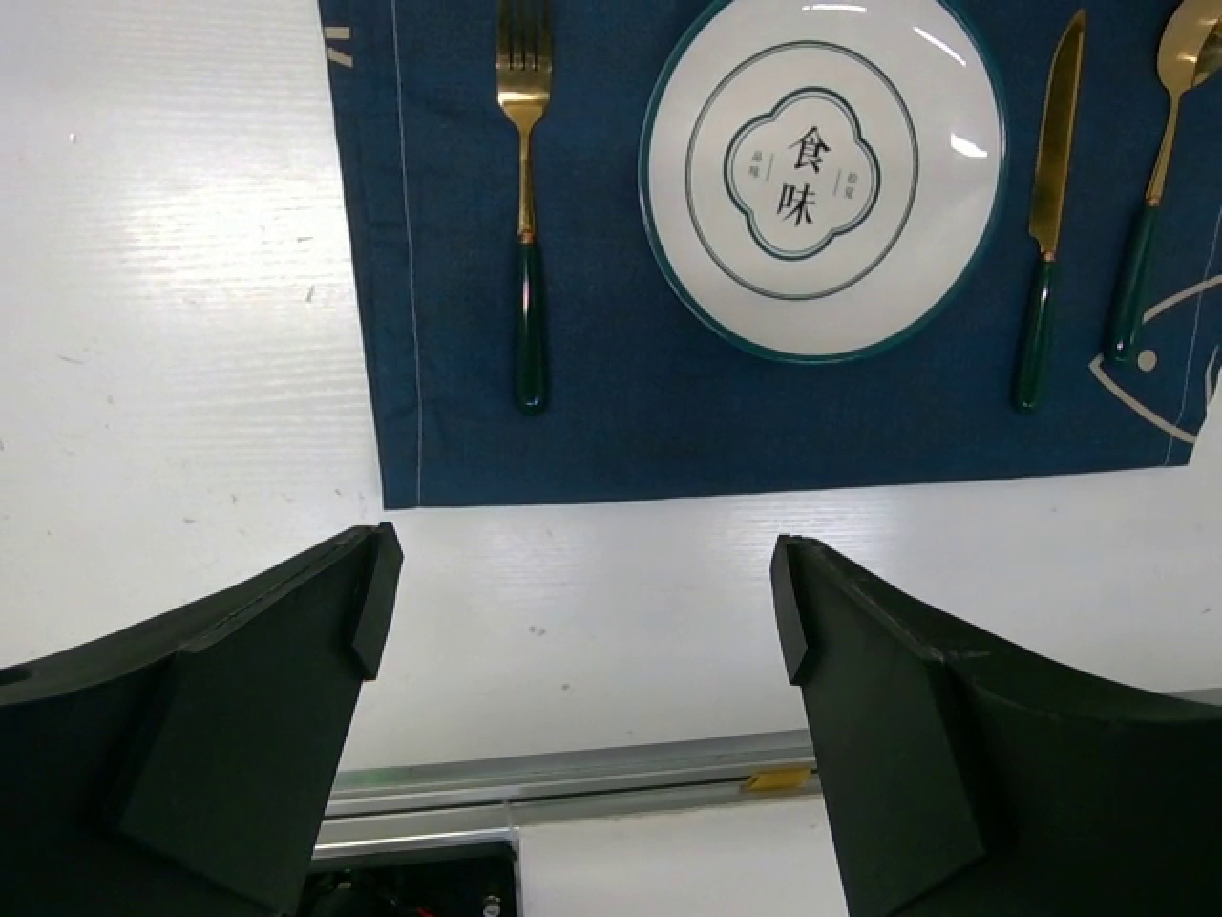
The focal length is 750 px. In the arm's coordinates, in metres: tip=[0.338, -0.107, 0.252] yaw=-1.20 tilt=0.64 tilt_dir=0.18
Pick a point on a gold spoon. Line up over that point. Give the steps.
Gold spoon: pixel (1190, 52)
Spot straight below the gripper: (536, 380)
Offset right in the image ~ 0.323 m
Offset up in the image ~ 0.159 m
Image right, in the arm's axes = (cos(yaw), sin(yaw)) = (cos(-1.20), sin(-1.20)) = (0.362, -0.932)
Image up, in the arm's axes = (-sin(yaw), cos(yaw)) = (0.932, 0.362)
Move = offset right * image right + offset up * image up = 0.323 * (0.362, -0.932) + 0.159 * (0.932, 0.362) = (0.265, -0.243) m
New position = tip + move = (0.338, -0.107) + (0.265, -0.243) = (0.603, -0.350) m
Length of the move = sqrt(0.265**2 + (-0.243)**2) = 0.360 m
Lined up before the move (within 0.02 m)? 0.360 >= 0.02, so no
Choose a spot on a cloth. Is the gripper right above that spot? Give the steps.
Cloth: pixel (663, 411)
Spot straight below the gripper: (536, 380)
Offset right in the image ~ 0.066 m
Offset up in the image ~ -0.018 m
Image right, in the arm's axes = (cos(yaw), sin(yaw)) = (cos(-1.20), sin(-1.20)) = (0.362, -0.932)
Image up, in the arm's axes = (-sin(yaw), cos(yaw)) = (0.932, 0.362)
Move = offset right * image right + offset up * image up = 0.066 * (0.362, -0.932) + (-0.018) * (0.932, 0.362) = (0.007, -0.068) m
New position = tip + move = (0.338, -0.107) + (0.007, -0.068) = (0.345, -0.175) m
Length of the move = sqrt(0.007**2 + (-0.068)**2) = 0.068 m
Lined up (within 0.02 m)? 0.068 >= 0.02, so no
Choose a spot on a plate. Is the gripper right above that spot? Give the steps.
Plate: pixel (825, 138)
Spot straight below the gripper: (536, 380)
Offset right in the image ~ 0.140 m
Offset up in the image ~ 0.114 m
Image right, in the arm's axes = (cos(yaw), sin(yaw)) = (cos(-1.20), sin(-1.20)) = (0.362, -0.932)
Image up, in the arm's axes = (-sin(yaw), cos(yaw)) = (0.932, 0.362)
Move = offset right * image right + offset up * image up = 0.140 * (0.362, -0.932) + 0.114 * (0.932, 0.362) = (0.157, -0.089) m
New position = tip + move = (0.338, -0.107) + (0.157, -0.089) = (0.495, -0.196) m
Length of the move = sqrt(0.157**2 + (-0.089)**2) = 0.180 m
Lined up (within 0.02 m)? 0.180 >= 0.02, so no
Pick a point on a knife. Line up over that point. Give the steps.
Knife: pixel (1066, 62)
Spot straight below the gripper: (536, 380)
Offset right in the image ~ 0.260 m
Offset up in the image ~ 0.153 m
Image right, in the arm's axes = (cos(yaw), sin(yaw)) = (cos(-1.20), sin(-1.20)) = (0.362, -0.932)
Image up, in the arm's axes = (-sin(yaw), cos(yaw)) = (0.932, 0.362)
Move = offset right * image right + offset up * image up = 0.260 * (0.362, -0.932) + 0.153 * (0.932, 0.362) = (0.237, -0.187) m
New position = tip + move = (0.338, -0.107) + (0.237, -0.187) = (0.575, -0.294) m
Length of the move = sqrt(0.237**2 + (-0.187)**2) = 0.302 m
Lined up before the move (within 0.02 m)? 0.302 >= 0.02, so no
